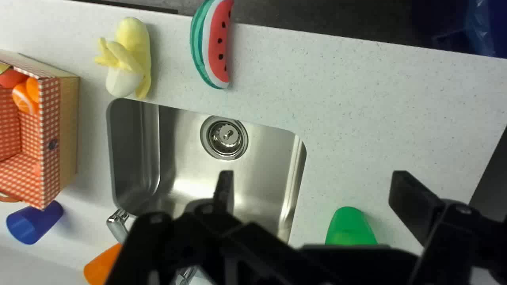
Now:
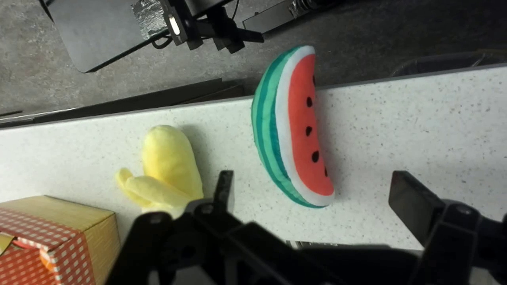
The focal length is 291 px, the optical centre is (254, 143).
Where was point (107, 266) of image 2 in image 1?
[68, 111]
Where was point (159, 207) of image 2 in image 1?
[122, 67]
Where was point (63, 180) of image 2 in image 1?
[40, 44]
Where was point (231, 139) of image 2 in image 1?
[176, 40]
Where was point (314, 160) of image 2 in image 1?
[220, 58]
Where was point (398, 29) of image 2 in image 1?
[332, 13]
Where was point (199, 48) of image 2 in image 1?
out of view
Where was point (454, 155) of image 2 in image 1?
[289, 74]
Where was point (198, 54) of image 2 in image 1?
out of view
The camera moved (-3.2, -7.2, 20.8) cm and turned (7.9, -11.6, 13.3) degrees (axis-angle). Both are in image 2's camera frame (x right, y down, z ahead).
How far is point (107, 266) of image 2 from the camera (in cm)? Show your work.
Match in image 1: (68, 111)
Lens distortion: small
Without the rotation = (68, 111) rotated by (-7.9, 11.6, -13.3) degrees = (144, 185)
Parallax in y = 185 − 266 = -81 px
Pixels from centre = 185 − 143 = 42 px
Depth = (focal length × move down − pixels from centre × move ahead) / parallax = (291 × (-7.2) − 42 × 20.8) / (-81) = (-2095.2 − 873.6) / (-81) = -2968.8 / (-81) = 36.7 cm
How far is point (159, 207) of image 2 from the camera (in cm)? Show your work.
Match in image 1: (122, 67)
Lens distortion: small
Without the rotation = (122, 67) rotated by (-7.9, 11.6, -13.3) degrees = (181, 135)
Parallax in y = 135 − 207 = -72 px
Pixels from centre = 135 − 143 = -8 px
Depth = (focal length × move down − pixels from centre × move ahead) / parallax = (291 × (-7.2) − (-8) × 20.8) / (-72) = (-2095.2 − (-166.4)) / (-72) = -1928.8 / (-72) = 26.8 cm
